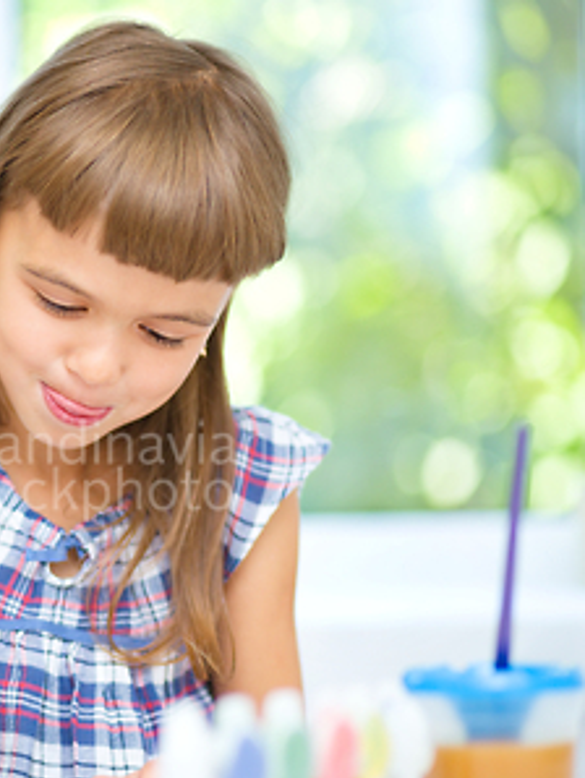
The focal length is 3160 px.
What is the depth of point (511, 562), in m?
1.59
